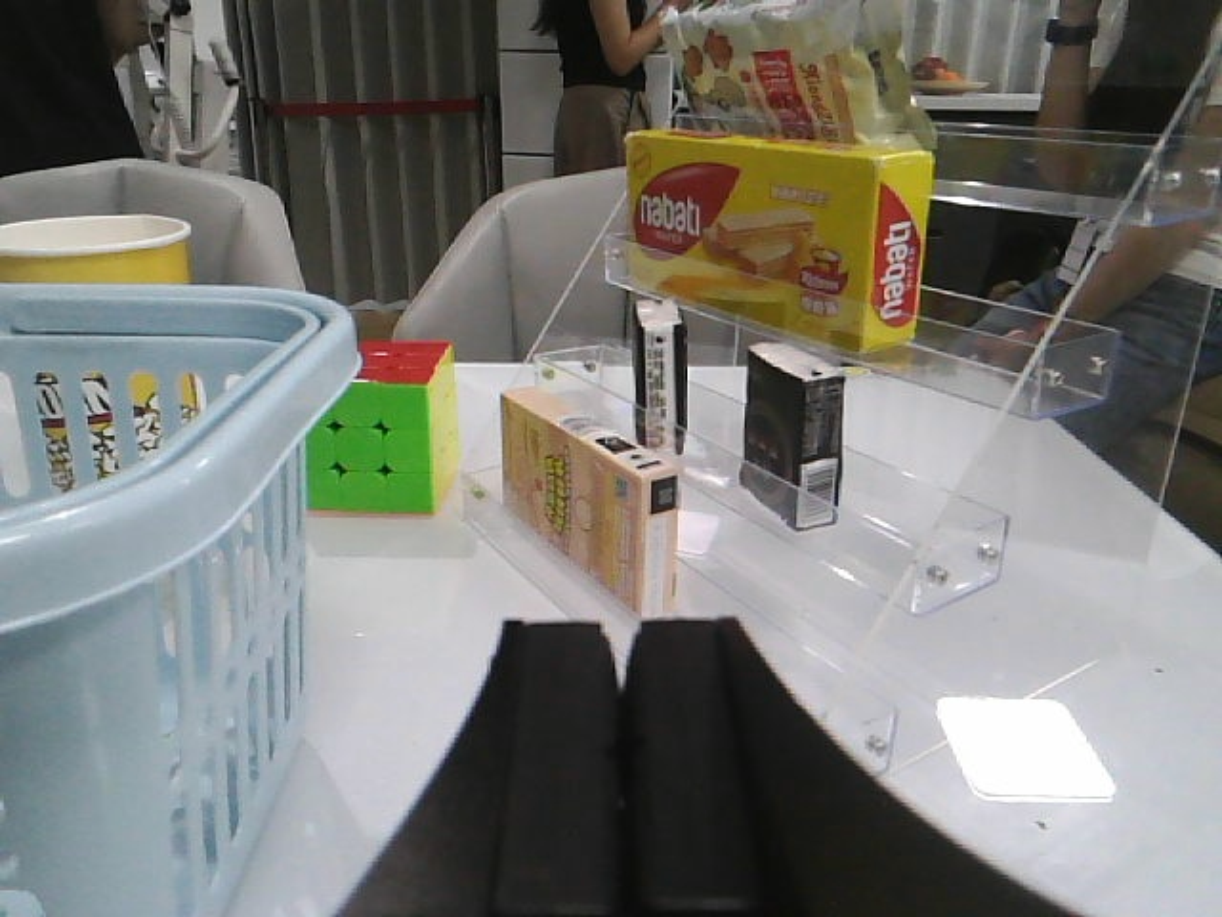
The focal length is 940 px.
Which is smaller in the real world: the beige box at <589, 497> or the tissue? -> the tissue
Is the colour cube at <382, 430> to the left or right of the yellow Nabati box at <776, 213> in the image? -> left
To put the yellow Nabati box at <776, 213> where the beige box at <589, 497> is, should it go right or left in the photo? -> left
